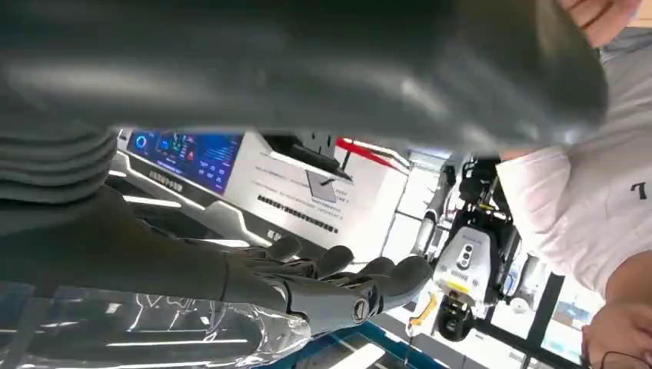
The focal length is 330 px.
**Range to the spot at (469, 167) in meters?**
Roughly 1.88 m from the viewpoint.

**Camera distance of the spot at (504, 264) in meters?**
It's about 1.73 m away.

**From the camera's point of view, is the spot at (464, 238) more than 2.5 m away?**
No.

**Report the depth value at the spot at (458, 290). Answer in meters.**
The depth is 1.72 m.

**What distance is the spot at (460, 272) from the camera at in meters?**
I'd say 1.71 m.

**1 m — is the spot at (480, 193) closer than that to the camera?**
No.

**What is the distance between the camera and the spot at (481, 270) in meters?**
That's 1.66 m.

**Say how far the spot at (458, 290) is from the spot at (469, 167). Answer in meters.**
It's about 0.68 m.

